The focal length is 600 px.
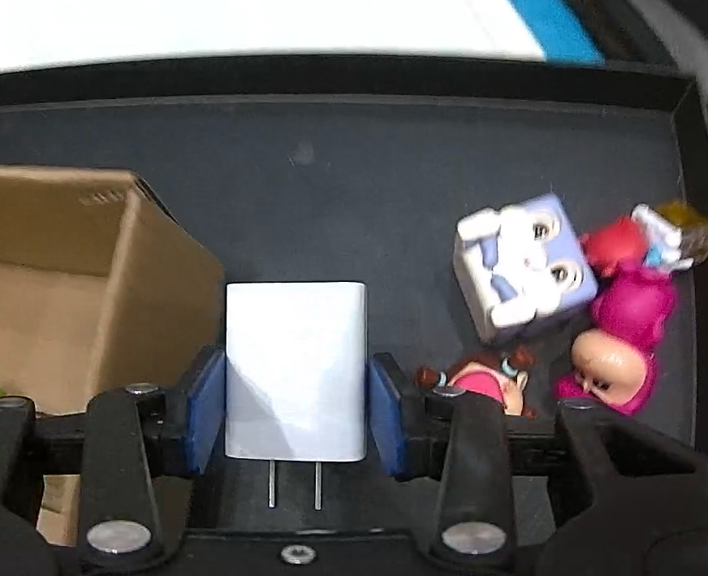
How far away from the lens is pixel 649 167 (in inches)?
10.46

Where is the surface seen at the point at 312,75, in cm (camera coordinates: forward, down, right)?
(27.9, -10.2, -1.9)

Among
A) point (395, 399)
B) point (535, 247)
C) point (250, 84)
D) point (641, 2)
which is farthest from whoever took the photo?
point (641, 2)

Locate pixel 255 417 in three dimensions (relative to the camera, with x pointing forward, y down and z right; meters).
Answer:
(0.134, 0.030, -0.022)

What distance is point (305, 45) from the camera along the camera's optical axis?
30.7cm

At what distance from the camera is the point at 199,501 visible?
24.2cm

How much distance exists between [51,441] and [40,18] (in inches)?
14.41

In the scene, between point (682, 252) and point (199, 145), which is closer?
point (682, 252)

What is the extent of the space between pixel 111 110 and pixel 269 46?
0.316ft

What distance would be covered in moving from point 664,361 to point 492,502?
212 mm

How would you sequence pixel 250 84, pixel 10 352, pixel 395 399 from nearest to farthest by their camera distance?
pixel 395 399 → pixel 10 352 → pixel 250 84

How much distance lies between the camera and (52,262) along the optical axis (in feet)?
0.849

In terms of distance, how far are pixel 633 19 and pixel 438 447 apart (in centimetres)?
34.8

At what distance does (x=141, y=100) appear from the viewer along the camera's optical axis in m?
0.306

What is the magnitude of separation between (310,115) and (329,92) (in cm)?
1.5

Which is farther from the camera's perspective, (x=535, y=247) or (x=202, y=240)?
(x=202, y=240)

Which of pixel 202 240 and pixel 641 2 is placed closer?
pixel 202 240

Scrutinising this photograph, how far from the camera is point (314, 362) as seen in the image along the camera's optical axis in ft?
0.441

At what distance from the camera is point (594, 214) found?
0.861 ft

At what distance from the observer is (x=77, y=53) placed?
0.326 m

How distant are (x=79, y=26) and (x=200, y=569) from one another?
1.227ft

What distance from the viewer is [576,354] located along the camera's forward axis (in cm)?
22.2

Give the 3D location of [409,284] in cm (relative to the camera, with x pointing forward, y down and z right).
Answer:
(26.3, -0.1, 2.4)
